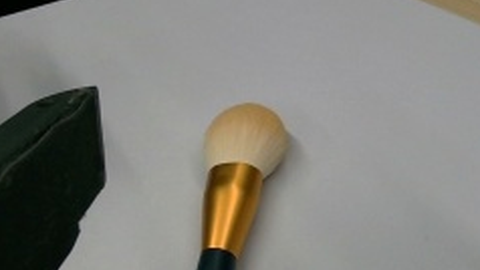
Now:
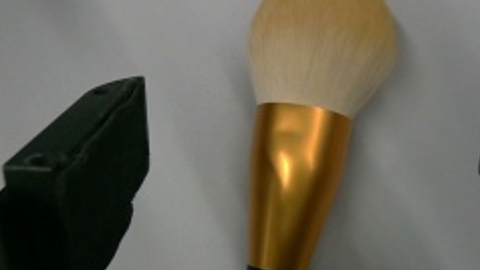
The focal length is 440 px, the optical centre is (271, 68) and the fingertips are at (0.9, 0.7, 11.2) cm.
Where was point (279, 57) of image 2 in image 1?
[219, 141]
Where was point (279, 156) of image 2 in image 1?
[218, 188]
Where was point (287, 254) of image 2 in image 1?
[228, 239]
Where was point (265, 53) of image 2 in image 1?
[211, 142]
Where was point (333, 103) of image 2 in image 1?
[249, 159]
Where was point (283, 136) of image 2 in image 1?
[220, 178]
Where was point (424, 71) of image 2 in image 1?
[311, 159]
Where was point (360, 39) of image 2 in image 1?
[260, 127]
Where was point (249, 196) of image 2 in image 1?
[202, 217]
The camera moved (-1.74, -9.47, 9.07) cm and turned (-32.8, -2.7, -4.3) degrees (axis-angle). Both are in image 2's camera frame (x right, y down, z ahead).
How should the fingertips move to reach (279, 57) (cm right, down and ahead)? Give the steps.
Same point in image 1: (219, 141)
Lens distortion: small
Corrected for the turn = (219, 141) rotated by (32.8, 2.7, 4.3) degrees = (242, -126)
Shift in y = -126 − 57 = -183 px
Pixels from centre = -126 − 68 = -194 px
Depth = (focal length × move down − pixels from centre × move ahead) ÷ shift = (440 × (-9.47) − (-194) × 9.07) ÷ (-183) = (-4166.8 − (-1759.58)) ÷ (-183) = -2407.22 ÷ (-183) = 13.2 cm
Right of the camera = (x − centre x) × depth ÷ focal length = (279 − 271) × 13.2 ÷ 440 = 0.2 cm
Down from the camera = (y − centre y) × depth ÷ focal length = (57 − 68) × 13.2 ÷ 440 = -0.3 cm
From the fingertips = (right, down, depth) − fingertips = (0.2, -0.3, 13.2) − (0.9, 0.7, 11.2) = (-0.7, -1.0, 2.0) cm
Between the fingers? no
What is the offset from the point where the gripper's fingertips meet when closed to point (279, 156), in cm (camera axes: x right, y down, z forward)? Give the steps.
Same point in image 1: (218, 188)
Lens distortion: small
Corrected for the turn = (218, 188) rotated by (32.8, 2.7, 4.3) degrees = (240, -75)
Shift in y = -75 − 156 = -231 px
Pixels from centre = -75 − 68 = -143 px
Depth = (focal length × move down − pixels from centre × move ahead) ÷ shift = (440 × (-9.47) − (-143) × 9.07) ÷ (-231) = (-4166.8 − (-1297.01)) ÷ (-231) = -2869.79 ÷ (-231) = 12.4 cm
Right of the camera = (x − centre x) × depth ÷ focal length = (279 − 271) × 12.4 ÷ 440 = 0.2 cm
Down from the camera = (y − centre y) × depth ÷ focal length = (156 − 68) × 12.4 ÷ 440 = 2.5 cm
From the fingertips = (right, down, depth) − fingertips = (0.2, 2.5, 12.4) − (0.9, 0.7, 11.2) = (-0.7, 1.8, 1.2) cm
Between the fingers? no
